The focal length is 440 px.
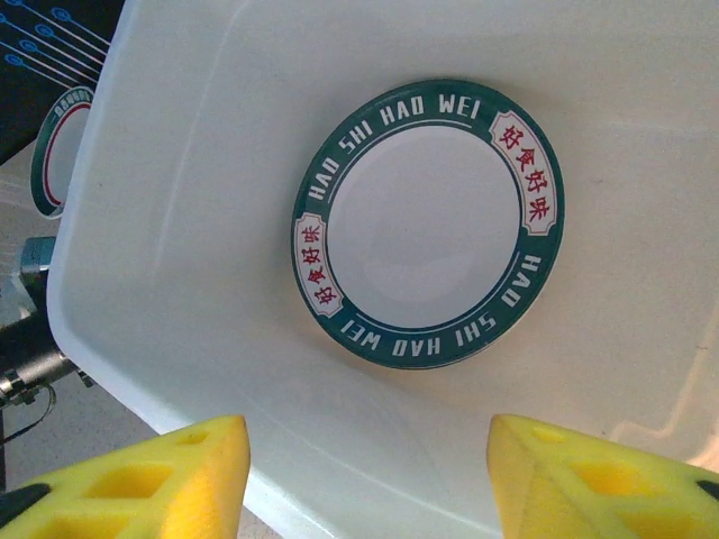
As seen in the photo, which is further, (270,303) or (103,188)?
(270,303)

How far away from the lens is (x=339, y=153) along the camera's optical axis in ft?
0.990

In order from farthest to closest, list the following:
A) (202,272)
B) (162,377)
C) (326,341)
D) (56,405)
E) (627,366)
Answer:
(56,405) → (326,341) → (202,272) → (627,366) → (162,377)

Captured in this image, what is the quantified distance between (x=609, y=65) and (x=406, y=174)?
0.431 ft

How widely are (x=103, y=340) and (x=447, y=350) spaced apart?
0.178 metres

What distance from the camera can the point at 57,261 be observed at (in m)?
0.221

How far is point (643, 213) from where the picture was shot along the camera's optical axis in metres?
0.246

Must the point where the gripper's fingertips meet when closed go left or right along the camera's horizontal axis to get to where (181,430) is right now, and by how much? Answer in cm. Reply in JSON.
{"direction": "left", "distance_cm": 3.5}

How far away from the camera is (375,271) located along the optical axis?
297 mm

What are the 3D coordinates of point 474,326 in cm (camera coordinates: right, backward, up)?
(6.4, -24.9, -3.0)

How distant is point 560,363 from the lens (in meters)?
0.258

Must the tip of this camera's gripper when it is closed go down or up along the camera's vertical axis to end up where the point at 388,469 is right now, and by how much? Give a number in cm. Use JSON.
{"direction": "down", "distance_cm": 4.1}

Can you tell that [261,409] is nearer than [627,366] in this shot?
Yes

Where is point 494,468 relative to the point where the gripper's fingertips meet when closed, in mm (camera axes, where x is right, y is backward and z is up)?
(26, 4, -5)

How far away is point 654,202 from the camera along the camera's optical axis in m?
0.244

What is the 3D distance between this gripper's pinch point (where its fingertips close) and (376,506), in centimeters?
6.0

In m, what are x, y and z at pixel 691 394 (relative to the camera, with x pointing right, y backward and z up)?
(0.170, -0.224, -0.062)

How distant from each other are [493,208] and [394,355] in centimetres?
10.6

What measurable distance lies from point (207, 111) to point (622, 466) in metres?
0.262

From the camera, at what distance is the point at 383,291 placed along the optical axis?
291mm

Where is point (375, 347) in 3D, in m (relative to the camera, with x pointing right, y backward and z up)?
(0.009, -0.278, -0.046)

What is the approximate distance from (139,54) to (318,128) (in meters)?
0.131

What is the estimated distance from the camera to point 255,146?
0.290 metres

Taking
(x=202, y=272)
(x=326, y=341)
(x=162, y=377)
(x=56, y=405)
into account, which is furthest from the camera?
(x=56, y=405)

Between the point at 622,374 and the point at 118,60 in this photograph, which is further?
the point at 622,374

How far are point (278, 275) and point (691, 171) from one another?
0.269 metres

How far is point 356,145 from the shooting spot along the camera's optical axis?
0.298 metres
